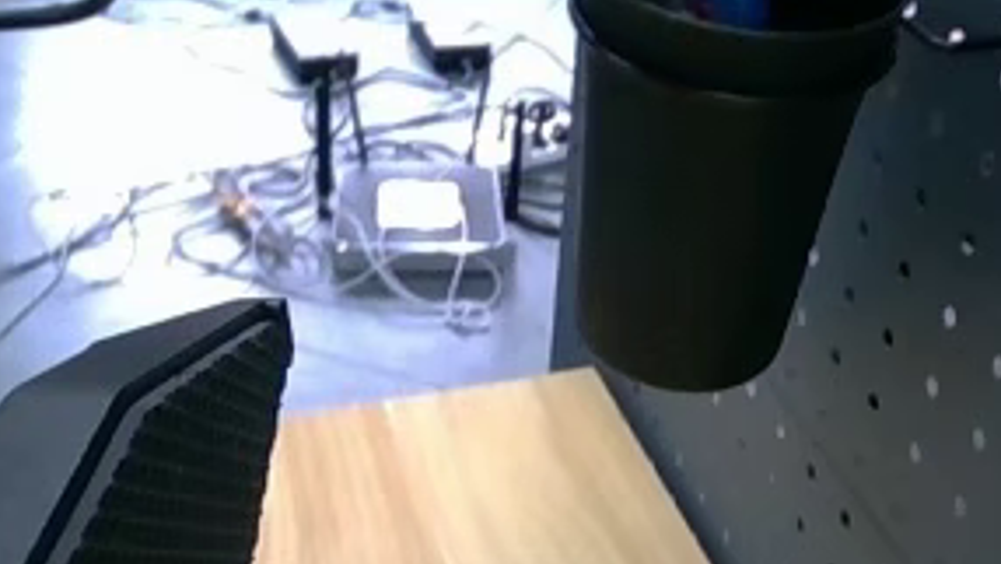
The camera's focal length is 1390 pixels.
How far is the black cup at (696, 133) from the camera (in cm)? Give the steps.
True size ≈ 6.2 cm
Edge pixels: (578, 86), (828, 186)
Apparent size = √((828 − 578)² + (186 − 86)²) = 269 px
Depth = focal length × true size / apparent size = 1390 × 6.2 / 269 = 32.0 cm
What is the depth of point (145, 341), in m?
0.09
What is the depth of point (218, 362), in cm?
8.9
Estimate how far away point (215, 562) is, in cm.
8.6
